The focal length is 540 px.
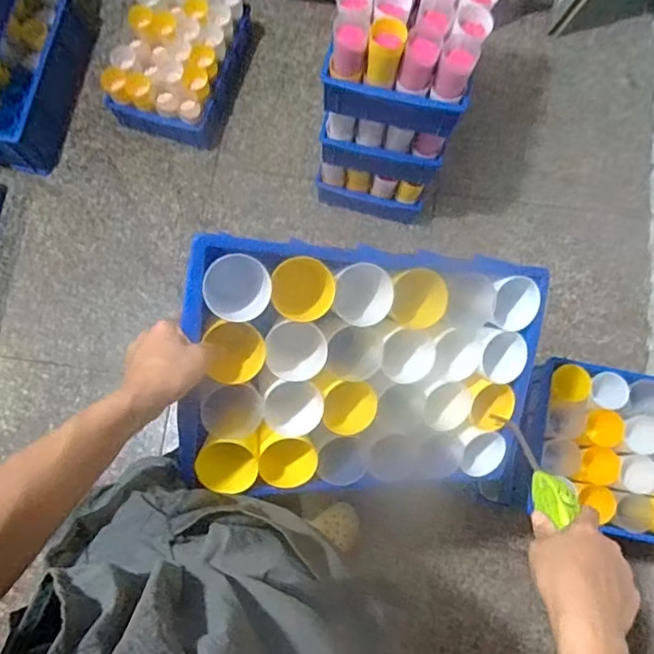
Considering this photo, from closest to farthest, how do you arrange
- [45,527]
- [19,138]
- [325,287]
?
[45,527] → [325,287] → [19,138]

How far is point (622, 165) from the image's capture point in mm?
1435

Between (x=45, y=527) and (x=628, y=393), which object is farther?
(x=628, y=393)

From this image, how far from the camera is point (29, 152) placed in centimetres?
137.2

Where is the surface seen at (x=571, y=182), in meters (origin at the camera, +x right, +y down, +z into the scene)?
(0.631, -0.371, 1.443)

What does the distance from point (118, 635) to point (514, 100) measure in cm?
155.0

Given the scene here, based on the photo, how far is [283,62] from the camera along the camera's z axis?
4.977 feet

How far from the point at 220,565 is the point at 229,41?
1.36m

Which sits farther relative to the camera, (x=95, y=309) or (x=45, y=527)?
(x=95, y=309)

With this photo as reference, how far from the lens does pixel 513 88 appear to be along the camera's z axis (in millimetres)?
1473

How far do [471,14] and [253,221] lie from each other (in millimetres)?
692

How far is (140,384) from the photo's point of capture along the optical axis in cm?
45.7

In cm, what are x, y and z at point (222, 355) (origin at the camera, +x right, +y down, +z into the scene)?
(-10.6, 3.0, 54.9)

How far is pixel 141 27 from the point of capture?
1.38m

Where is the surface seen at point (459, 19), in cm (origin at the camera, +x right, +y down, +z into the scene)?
(22.2, -51.4, 95.3)

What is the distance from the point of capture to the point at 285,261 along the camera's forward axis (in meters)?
0.53

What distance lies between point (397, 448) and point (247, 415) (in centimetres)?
18.7

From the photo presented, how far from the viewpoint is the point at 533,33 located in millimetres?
1518

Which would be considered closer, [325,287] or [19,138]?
[325,287]

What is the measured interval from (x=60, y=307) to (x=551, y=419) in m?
1.16

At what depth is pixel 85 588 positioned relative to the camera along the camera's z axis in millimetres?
246

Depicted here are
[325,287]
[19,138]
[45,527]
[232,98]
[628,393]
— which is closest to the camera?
[45,527]

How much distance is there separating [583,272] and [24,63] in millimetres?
1471
